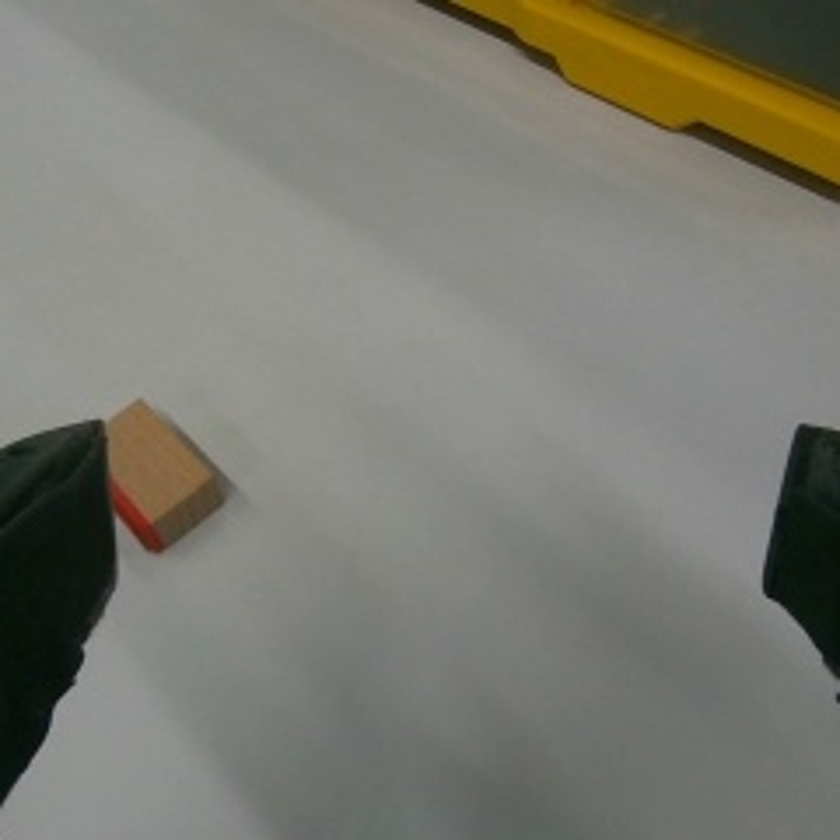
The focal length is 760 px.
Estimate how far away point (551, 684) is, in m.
0.177
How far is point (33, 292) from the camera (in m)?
0.258
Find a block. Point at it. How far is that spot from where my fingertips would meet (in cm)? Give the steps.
Where the fingertips would meet: at (422, 477), depth ≈ 11.2 cm
Block: at (162, 474), depth ≈ 19.7 cm
Forward = object depth − fingertip depth = 19.7 − 11.2 = 8.5 cm
Right of the fingertips ≈ -6.0 cm
Down from the fingertips ≈ 0.5 cm
Straight-line distance = √(forward² + right² + down²) = √(8.5² + (-6.0)² + 0.5²) = 10.4 cm
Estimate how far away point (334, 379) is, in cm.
23.0
